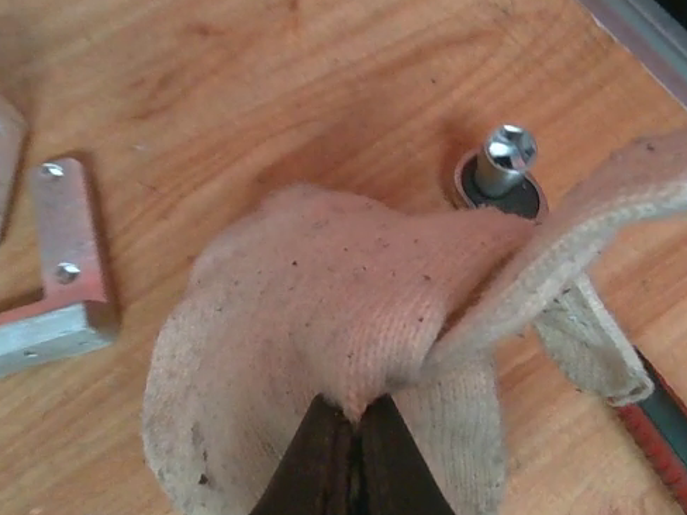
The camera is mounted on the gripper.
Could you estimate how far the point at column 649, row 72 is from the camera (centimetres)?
around 21.8 centimetres
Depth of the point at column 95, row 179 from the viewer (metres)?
around 0.210 metres
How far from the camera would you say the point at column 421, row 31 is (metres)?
around 0.224 metres
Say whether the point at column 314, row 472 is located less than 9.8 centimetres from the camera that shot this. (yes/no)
yes
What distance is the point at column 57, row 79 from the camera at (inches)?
around 8.7 inches
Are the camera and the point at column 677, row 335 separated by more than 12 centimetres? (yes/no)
yes
